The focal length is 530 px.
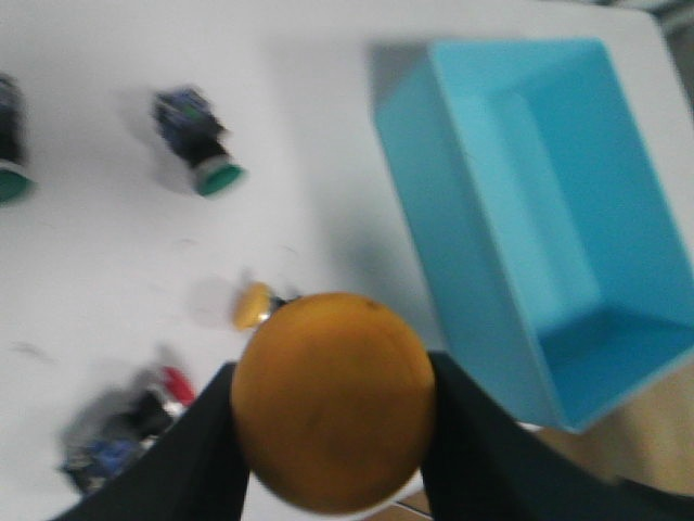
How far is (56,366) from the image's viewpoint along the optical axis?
0.326 m

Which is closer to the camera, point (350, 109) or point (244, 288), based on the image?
point (244, 288)

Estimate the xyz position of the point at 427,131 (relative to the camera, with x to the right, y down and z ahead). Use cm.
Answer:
(6.5, -8.5, 43.4)

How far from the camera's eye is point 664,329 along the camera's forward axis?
0.540 m

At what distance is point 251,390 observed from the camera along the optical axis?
0.305 ft

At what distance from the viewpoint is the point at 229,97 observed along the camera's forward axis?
429mm

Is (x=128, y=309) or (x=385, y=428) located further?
(x=128, y=309)

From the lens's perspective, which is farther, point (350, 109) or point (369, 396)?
point (350, 109)

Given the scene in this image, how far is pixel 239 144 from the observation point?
42.3cm

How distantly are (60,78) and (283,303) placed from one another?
0.220 metres

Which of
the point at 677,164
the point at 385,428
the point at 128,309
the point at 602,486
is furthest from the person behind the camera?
the point at 677,164

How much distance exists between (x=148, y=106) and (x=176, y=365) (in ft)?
0.614

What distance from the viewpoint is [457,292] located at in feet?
1.467

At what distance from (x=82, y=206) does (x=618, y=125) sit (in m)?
0.497

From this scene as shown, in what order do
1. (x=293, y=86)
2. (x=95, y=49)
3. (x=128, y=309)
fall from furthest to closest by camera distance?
1. (x=293, y=86)
2. (x=95, y=49)
3. (x=128, y=309)

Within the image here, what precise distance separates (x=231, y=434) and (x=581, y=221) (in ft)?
1.867

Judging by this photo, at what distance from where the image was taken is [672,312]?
53.3cm

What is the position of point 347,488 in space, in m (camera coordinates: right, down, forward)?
(0.000, 0.042, 0.088)

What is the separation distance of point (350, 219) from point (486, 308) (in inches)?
5.28

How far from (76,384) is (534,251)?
435 millimetres

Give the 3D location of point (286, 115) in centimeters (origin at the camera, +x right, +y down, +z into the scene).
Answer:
(-5.2, -10.3, 45.2)

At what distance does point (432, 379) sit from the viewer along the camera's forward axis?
10.0cm

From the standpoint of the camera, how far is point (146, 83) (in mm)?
397
